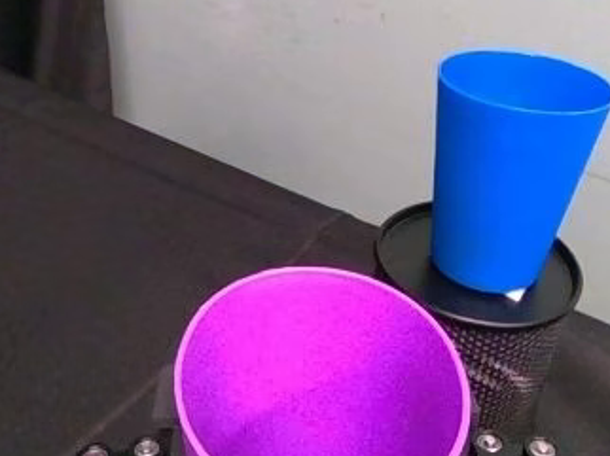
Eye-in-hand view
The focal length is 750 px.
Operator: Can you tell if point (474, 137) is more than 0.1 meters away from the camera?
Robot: Yes
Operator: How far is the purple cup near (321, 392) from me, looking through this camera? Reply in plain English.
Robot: I'd say 0.18 meters.
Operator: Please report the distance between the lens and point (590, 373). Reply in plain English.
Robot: Approximately 0.41 meters.
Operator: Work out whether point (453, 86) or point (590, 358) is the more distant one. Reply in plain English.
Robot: Point (590, 358) sits farther back.
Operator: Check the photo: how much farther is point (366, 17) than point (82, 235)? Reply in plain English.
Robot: 0.28 meters farther.
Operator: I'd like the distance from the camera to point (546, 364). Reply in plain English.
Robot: 0.32 meters.
